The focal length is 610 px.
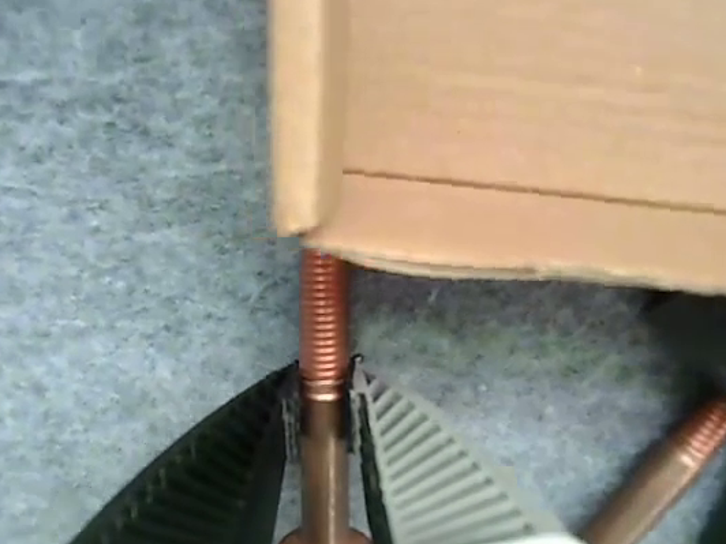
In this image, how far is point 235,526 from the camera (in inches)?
3.40

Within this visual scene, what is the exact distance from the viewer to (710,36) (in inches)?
4.24

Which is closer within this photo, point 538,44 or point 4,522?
point 538,44

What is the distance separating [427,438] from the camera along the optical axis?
0.101m

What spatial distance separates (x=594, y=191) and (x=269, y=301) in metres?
0.065

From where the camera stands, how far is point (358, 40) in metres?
0.107

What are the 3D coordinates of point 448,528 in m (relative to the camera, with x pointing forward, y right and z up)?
(0.085, 0.012, -0.035)

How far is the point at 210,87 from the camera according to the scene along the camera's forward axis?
0.111 meters

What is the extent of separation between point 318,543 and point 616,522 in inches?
2.43

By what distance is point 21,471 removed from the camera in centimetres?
13.3

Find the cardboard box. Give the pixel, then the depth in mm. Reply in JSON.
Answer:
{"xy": [520, 101], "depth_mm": 111}

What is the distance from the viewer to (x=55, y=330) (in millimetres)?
123

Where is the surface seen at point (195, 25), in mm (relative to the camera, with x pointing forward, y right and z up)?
(108, -29, 43)

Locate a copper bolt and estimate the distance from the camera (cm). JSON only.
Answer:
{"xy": [324, 443], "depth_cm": 11.5}

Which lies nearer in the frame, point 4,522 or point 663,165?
point 663,165

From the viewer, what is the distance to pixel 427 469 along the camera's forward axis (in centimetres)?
9.5

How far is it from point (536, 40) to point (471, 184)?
0.086 ft

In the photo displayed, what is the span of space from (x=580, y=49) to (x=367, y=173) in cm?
4.2

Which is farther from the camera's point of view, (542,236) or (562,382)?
(562,382)
